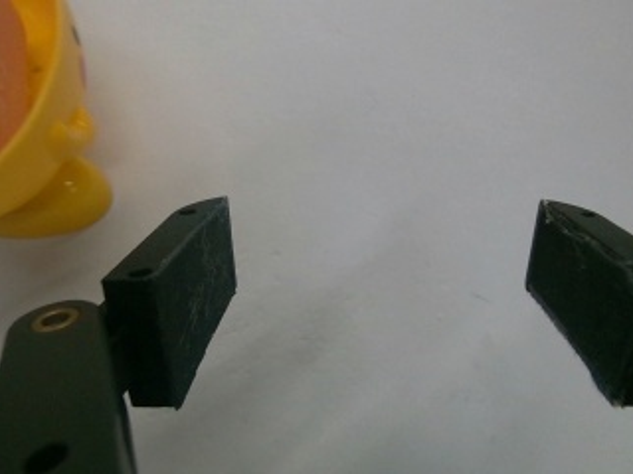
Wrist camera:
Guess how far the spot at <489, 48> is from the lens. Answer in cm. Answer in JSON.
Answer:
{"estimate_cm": 23.0}
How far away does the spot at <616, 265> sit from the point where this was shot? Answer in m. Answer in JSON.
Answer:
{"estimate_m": 0.073}
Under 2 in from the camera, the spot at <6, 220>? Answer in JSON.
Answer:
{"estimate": false}
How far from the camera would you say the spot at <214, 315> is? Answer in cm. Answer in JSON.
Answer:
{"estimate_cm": 9.9}
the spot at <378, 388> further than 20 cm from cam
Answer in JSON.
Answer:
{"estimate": false}
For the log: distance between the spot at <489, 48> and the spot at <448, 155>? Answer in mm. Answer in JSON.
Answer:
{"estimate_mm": 87}
